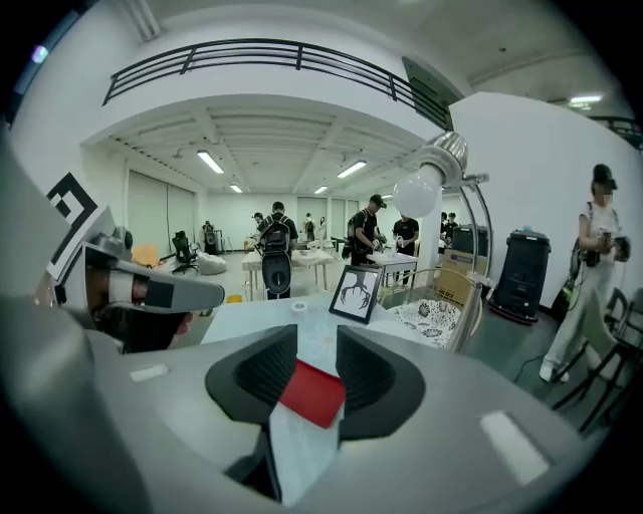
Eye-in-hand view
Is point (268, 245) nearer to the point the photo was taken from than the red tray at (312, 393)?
No.
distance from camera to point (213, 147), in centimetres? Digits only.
224.2
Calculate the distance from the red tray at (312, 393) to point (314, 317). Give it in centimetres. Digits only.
26.5
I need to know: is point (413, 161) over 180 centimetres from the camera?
Yes.
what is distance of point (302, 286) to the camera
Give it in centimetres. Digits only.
280.1
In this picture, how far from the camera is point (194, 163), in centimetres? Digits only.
271.1
